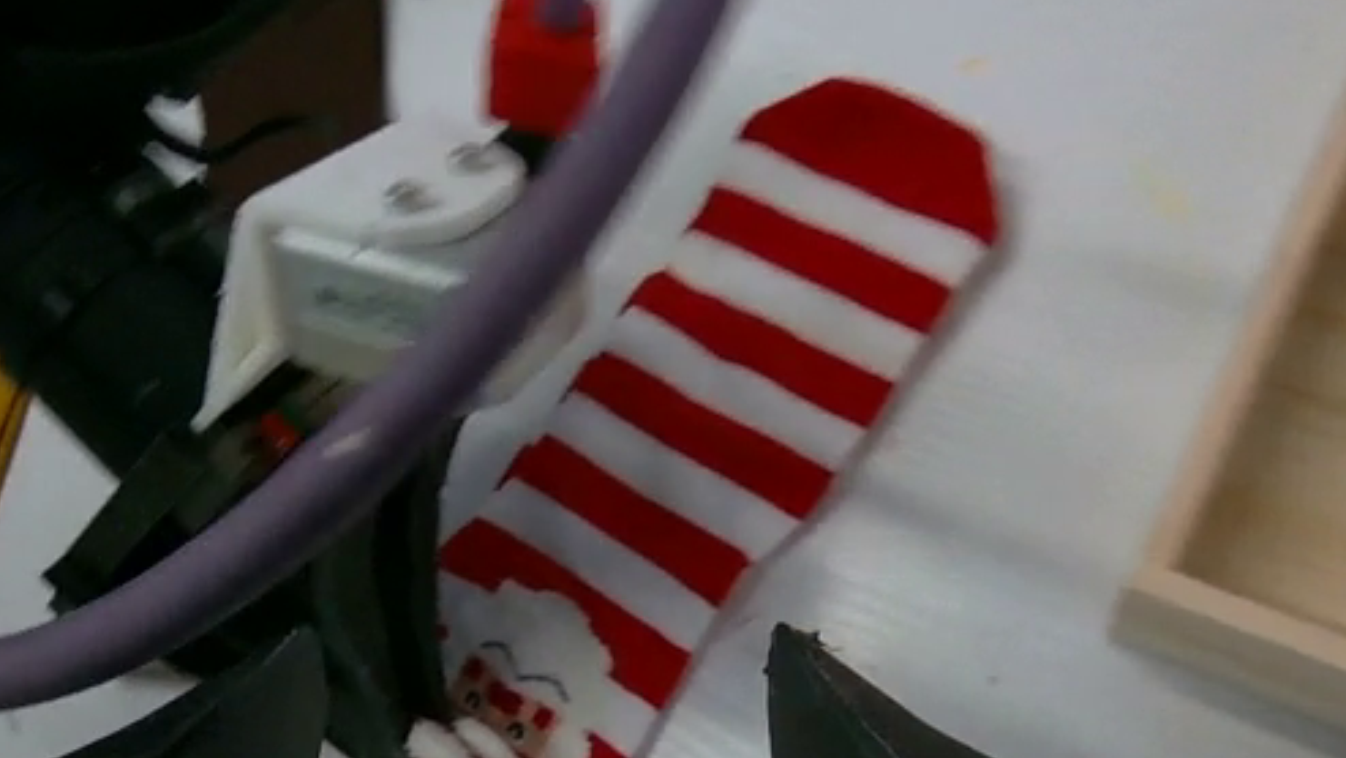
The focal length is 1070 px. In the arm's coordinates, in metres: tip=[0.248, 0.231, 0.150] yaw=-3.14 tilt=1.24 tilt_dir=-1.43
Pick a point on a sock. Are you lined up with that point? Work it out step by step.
Sock: pixel (734, 391)
Going straight down, the gripper lands at: (540, 662)
Offset right in the picture ≈ -0.001 m
Offset up in the picture ≈ 0.102 m
Picture right, in the arm's axes = (cos(yaw), sin(yaw)) = (cos(-3.14), sin(-3.14)) = (-1.000, -0.002)
Picture up, in the arm's axes = (-sin(yaw), cos(yaw)) = (0.002, -1.000)
Move = offset right * picture right + offset up * picture up = -0.001 * (-1.000, -0.002) + 0.102 * (0.002, -1.000) = (0.001, -0.102) m
New position = tip + move = (0.248, 0.231) + (0.001, -0.102) = (0.249, 0.129) m
Distance to move = sqrt(0.001^2 + (-0.102)^2) = 0.102 m
Lined up (within 0.02 m)? 0.102 >= 0.02, so no
